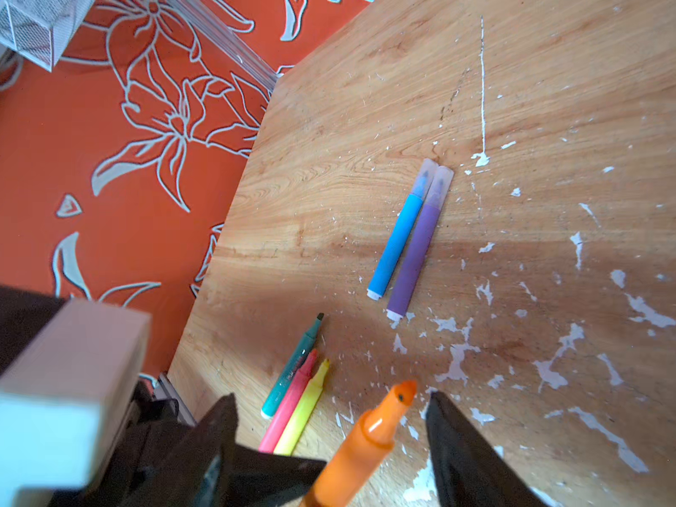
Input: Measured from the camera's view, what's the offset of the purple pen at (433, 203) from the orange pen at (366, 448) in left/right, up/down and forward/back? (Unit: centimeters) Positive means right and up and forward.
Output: 7.7, 10.3, 14.8
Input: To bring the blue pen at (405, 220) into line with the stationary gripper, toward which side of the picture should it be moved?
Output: left
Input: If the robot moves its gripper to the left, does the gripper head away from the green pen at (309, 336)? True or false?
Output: False
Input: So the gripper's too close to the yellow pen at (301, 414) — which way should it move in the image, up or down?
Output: up
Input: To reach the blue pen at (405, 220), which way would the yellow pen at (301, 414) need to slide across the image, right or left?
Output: right
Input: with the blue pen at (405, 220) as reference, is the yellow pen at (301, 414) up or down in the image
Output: down
